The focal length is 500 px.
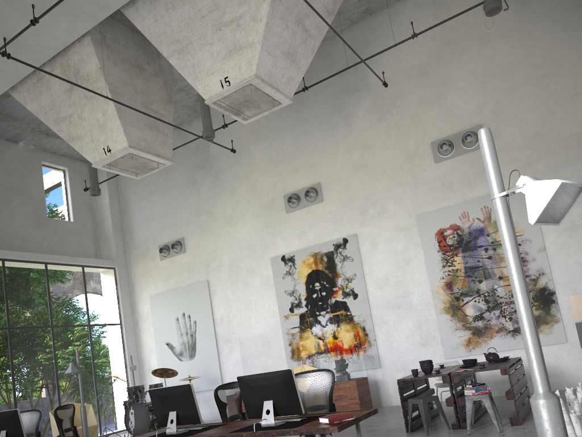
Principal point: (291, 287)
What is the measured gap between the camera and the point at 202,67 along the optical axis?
28.1ft

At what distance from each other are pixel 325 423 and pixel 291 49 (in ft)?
21.6

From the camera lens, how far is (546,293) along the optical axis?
30.2 ft

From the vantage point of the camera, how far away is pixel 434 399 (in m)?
7.17

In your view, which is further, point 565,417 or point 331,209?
point 331,209

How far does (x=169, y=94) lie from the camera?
35.9 ft

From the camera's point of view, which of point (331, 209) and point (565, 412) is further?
point (331, 209)

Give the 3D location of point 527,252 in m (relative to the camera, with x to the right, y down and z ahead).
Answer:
(4.45, -0.67, 9.38)

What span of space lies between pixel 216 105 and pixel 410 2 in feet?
17.2

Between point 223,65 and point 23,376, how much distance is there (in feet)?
79.9

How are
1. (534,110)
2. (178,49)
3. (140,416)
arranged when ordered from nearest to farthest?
1. (178,49)
2. (534,110)
3. (140,416)

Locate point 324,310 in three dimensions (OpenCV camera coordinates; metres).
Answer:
(0.77, 0.53, 11.57)

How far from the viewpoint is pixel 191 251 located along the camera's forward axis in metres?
14.4

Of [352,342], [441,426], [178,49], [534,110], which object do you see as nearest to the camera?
[441,426]

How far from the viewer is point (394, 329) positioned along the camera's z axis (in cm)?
1070

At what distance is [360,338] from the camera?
36.3ft

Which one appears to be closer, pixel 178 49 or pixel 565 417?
pixel 565 417

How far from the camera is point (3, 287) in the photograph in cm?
2967

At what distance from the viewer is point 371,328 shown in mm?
10947

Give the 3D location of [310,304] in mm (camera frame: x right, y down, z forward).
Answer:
(449, 393, 11774)

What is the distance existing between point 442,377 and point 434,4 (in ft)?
26.2

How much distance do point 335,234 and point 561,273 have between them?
4694 millimetres

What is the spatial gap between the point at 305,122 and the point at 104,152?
475 centimetres
